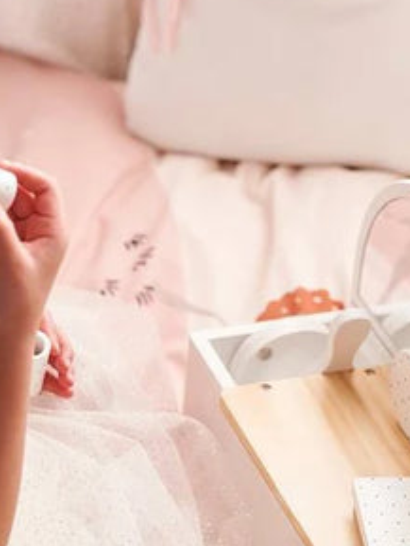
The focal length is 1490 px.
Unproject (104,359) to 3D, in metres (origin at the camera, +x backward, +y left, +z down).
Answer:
(-1.26, 0.08, 0.07)

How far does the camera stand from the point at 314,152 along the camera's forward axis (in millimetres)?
1639

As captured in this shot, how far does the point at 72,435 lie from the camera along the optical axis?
1.13 m

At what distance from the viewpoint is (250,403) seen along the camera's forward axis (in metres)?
1.20

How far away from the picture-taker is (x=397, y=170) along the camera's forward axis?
163cm

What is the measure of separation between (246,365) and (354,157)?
1.38 feet

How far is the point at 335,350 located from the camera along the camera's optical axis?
1226mm

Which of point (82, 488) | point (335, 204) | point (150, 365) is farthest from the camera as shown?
point (335, 204)

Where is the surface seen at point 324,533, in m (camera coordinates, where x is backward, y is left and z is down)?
(-1.07, -0.09, 0.19)

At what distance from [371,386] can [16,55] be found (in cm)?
79

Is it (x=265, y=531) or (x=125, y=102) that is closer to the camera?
(x=265, y=531)

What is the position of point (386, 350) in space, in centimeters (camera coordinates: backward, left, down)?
(-126, -15, 7)

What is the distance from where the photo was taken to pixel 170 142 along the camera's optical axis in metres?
1.67

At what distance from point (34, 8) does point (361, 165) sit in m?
0.44

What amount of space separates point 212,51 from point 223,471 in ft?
1.82

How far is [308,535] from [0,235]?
13.8 inches

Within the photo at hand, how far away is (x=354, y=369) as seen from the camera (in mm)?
1241

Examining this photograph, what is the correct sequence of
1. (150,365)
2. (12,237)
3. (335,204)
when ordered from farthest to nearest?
1. (335,204)
2. (150,365)
3. (12,237)

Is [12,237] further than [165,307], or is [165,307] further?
[165,307]

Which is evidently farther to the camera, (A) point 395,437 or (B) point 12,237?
(A) point 395,437

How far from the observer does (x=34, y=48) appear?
5.93 ft

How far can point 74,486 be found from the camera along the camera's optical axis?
1.08 meters

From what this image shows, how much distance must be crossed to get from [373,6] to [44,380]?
24.6 inches
